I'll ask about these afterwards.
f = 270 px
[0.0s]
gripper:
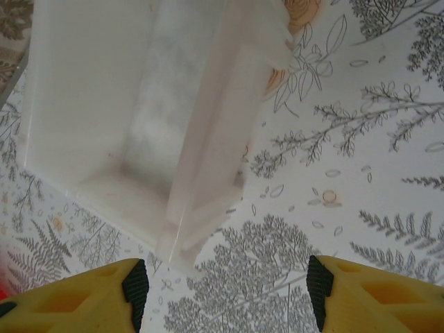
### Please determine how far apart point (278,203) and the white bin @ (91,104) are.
142mm

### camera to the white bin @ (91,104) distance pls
182mm

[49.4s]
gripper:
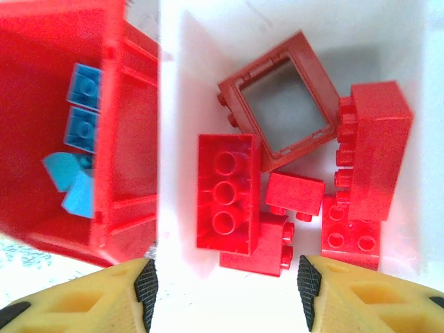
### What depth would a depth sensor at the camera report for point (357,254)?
155mm

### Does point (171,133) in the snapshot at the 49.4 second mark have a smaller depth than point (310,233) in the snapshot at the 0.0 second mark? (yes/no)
yes

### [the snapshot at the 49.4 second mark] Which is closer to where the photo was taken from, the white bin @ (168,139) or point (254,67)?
the white bin @ (168,139)

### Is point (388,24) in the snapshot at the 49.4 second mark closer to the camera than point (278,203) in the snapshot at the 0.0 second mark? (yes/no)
yes

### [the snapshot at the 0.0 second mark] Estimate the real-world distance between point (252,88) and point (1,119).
304mm

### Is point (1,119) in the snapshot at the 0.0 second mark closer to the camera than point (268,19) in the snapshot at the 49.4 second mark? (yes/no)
no

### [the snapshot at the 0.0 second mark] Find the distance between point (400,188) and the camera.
147mm

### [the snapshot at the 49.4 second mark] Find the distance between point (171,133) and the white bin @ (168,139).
3mm

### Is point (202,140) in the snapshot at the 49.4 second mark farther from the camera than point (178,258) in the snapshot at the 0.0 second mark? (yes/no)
yes

